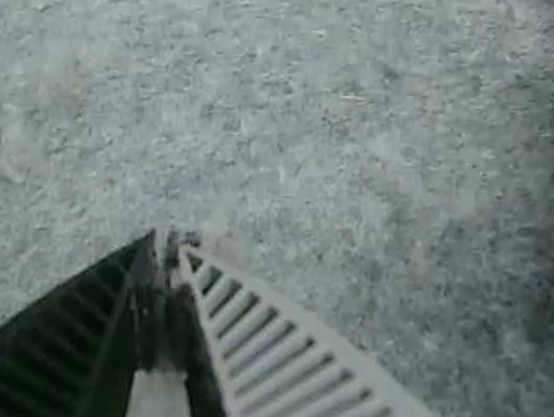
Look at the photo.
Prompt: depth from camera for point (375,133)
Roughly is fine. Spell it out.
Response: Twenty-seven centimetres.

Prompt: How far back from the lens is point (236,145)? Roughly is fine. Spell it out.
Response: Twenty-eight centimetres.

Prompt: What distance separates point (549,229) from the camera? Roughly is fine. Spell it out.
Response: Twenty-four centimetres.

